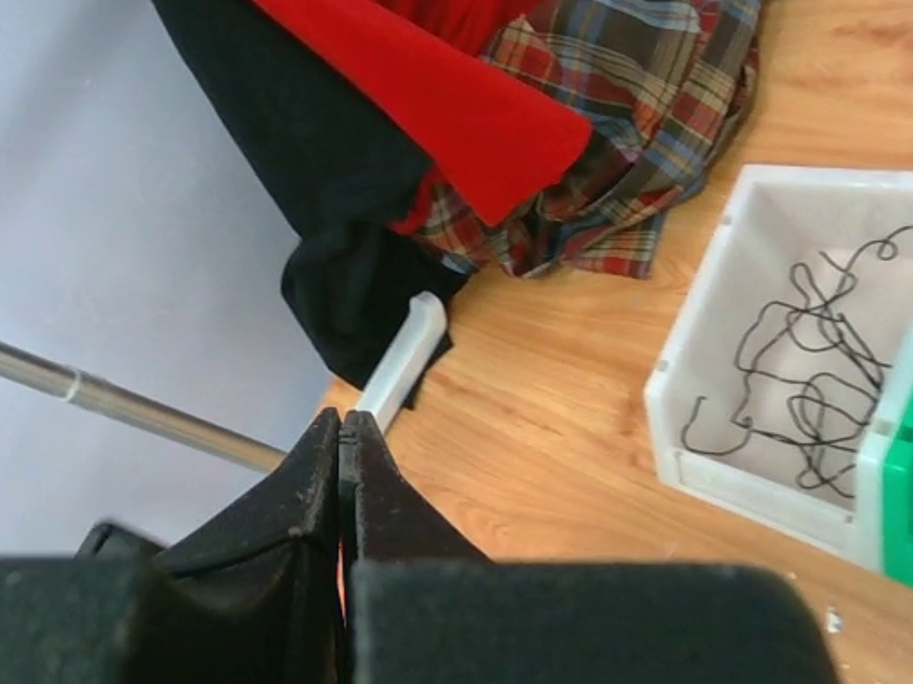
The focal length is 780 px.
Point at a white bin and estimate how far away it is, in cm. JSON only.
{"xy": [705, 353], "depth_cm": 43.0}
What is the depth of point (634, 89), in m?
0.526
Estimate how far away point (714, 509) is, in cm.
44.9
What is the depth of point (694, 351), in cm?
42.4
